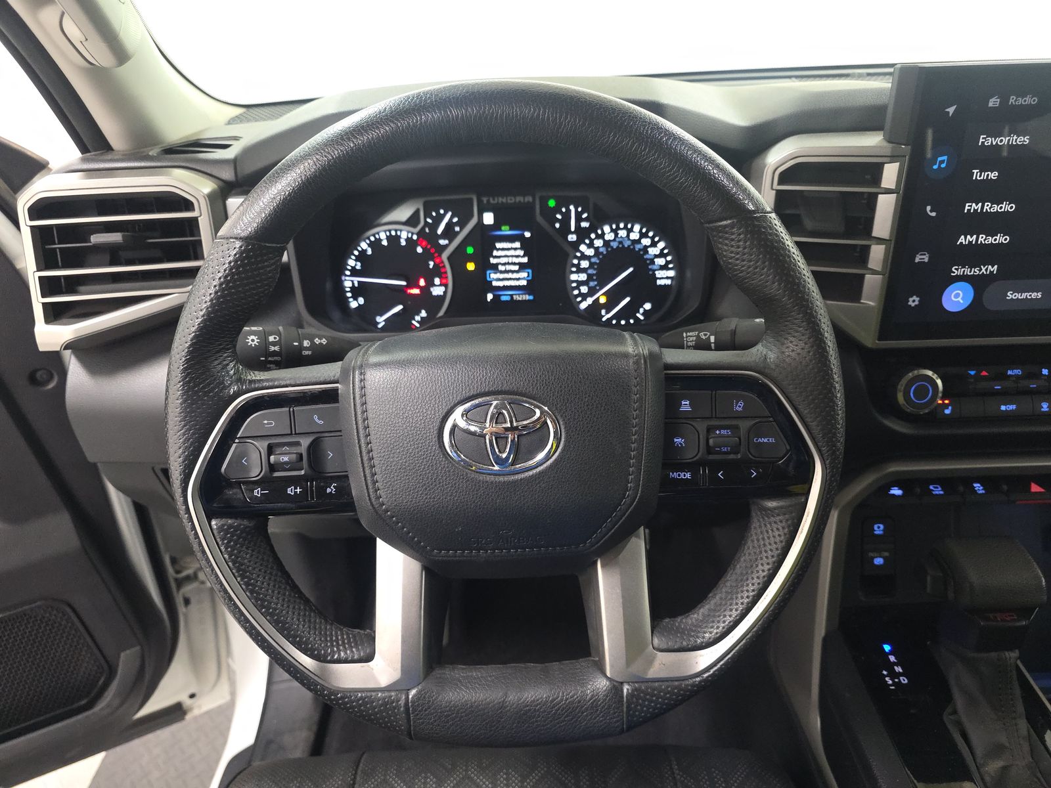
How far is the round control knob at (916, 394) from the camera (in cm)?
53.5
